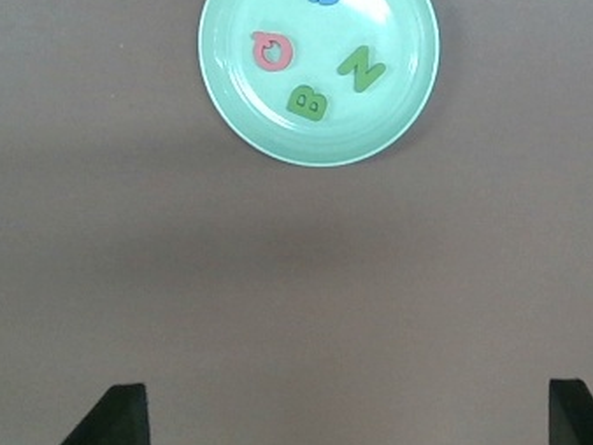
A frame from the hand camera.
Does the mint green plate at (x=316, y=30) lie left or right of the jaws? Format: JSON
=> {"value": "left"}
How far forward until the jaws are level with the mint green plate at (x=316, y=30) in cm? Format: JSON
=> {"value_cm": 42.9}
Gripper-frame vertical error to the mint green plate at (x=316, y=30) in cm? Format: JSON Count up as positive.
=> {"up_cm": 10.9}
